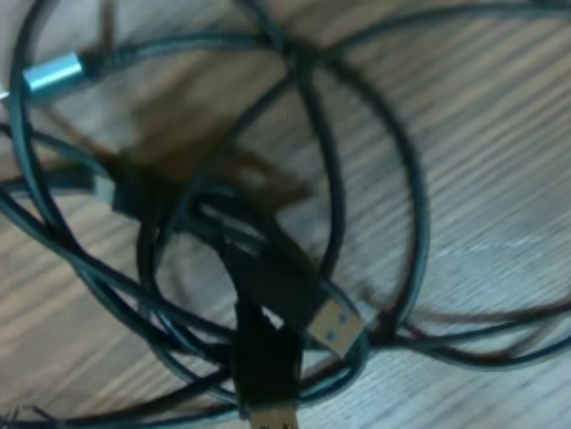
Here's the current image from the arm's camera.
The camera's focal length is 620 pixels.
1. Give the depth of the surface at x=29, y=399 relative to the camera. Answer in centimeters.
24.7
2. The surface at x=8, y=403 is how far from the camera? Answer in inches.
9.7
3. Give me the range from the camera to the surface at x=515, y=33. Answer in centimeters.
19.6
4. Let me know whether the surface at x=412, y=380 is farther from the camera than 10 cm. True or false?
true
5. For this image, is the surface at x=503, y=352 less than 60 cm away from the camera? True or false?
true
